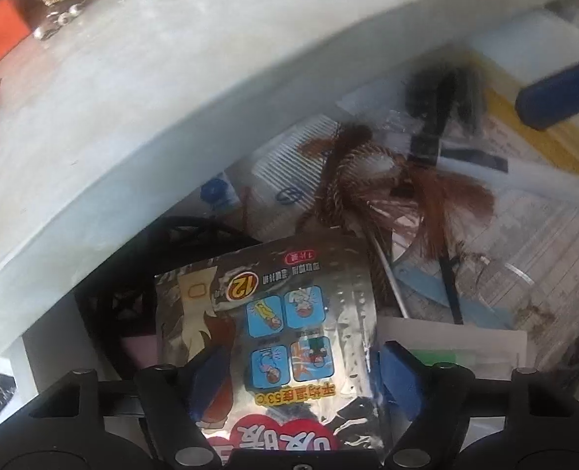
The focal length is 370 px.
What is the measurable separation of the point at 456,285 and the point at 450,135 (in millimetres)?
108

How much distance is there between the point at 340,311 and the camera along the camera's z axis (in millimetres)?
171

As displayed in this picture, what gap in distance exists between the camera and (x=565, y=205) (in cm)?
19.7

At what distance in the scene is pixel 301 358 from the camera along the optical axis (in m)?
0.165

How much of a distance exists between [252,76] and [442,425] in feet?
0.351

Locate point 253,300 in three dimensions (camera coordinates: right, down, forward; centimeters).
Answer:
(-1.9, 3.3, 18.6)

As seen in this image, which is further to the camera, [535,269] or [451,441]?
[535,269]

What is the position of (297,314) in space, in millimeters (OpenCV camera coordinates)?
(4, 38, 176)

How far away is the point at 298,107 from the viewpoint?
0.124 metres

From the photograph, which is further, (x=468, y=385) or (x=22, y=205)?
(x=22, y=205)

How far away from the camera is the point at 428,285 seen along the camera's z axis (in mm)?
188

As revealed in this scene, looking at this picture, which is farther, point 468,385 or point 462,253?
point 462,253

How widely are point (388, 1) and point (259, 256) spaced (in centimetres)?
14.1

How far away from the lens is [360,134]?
24.3cm

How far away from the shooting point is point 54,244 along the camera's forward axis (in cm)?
10.3

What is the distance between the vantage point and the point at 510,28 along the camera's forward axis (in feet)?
0.731

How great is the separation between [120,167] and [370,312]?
0.125 metres
